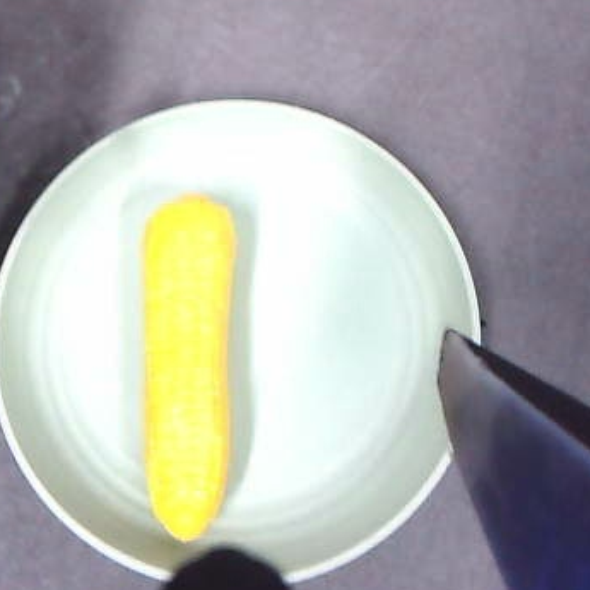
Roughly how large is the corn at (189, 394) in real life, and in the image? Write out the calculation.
Actual size ≈ 13.4 cm
Edge pixels: (189, 195), (189, 539)
Apparent size = 539 - 195 = 344 px
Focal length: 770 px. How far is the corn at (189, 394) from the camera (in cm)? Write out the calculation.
Depth = focal length × actual size / apparent size = 770 × 13.4 / 344 = 30.0 cm
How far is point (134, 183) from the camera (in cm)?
35.9
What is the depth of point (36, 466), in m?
0.31
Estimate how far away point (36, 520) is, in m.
0.32
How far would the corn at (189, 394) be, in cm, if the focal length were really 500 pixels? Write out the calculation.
Depth = focal length × actual size / apparent size = 500 × 13.4 / 344 = 19.5 cm
